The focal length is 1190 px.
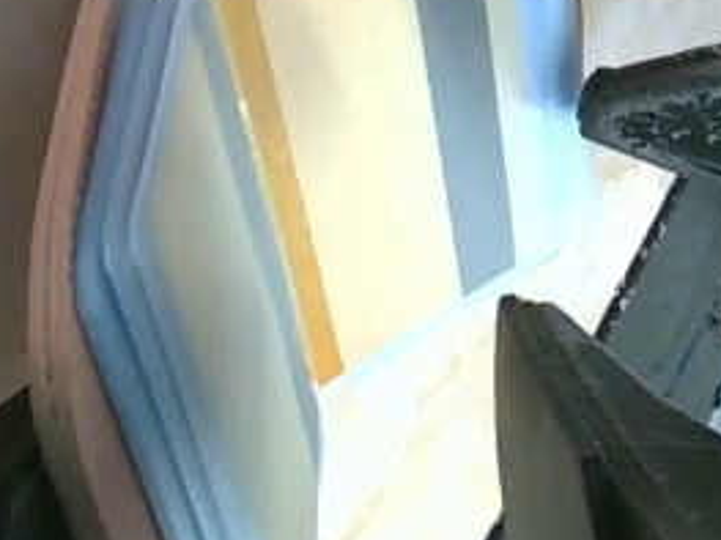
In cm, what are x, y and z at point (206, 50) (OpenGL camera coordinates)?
(-1.9, 2.7, -14.6)

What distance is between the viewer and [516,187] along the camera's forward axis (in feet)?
0.720

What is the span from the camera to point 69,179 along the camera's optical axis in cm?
10.6

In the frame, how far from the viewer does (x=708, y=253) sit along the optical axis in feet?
1.329

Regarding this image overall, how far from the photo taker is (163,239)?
0.382ft

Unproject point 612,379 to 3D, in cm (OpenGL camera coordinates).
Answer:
(2.6, -1.1, -12.3)

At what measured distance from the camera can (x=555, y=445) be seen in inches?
4.53

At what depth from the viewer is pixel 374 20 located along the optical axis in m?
0.173

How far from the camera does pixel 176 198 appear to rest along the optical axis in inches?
4.83

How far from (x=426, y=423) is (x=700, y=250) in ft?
0.553

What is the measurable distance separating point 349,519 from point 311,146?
0.328 ft

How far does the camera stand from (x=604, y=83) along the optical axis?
199 mm

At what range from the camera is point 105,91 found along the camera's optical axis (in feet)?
0.373

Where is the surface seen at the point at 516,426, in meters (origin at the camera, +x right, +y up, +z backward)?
(0.018, -0.018, -0.140)
